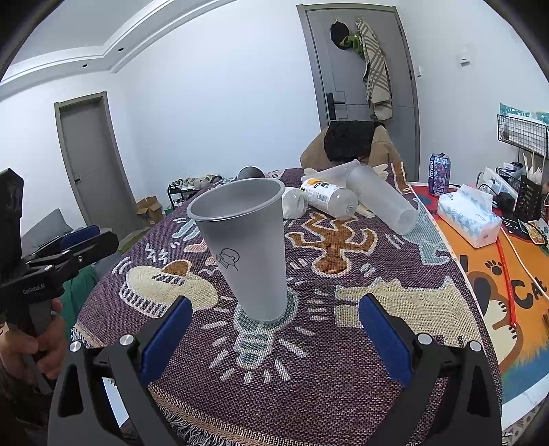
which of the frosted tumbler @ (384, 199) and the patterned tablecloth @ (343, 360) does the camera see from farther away Farther: the frosted tumbler
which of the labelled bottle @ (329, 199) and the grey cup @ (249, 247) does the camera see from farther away Farther: the labelled bottle
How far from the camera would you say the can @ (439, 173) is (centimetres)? Approximately 40.6 centimetres.
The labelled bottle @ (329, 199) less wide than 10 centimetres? yes
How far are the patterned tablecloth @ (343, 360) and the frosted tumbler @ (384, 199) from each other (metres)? Best guess: 0.293 metres.
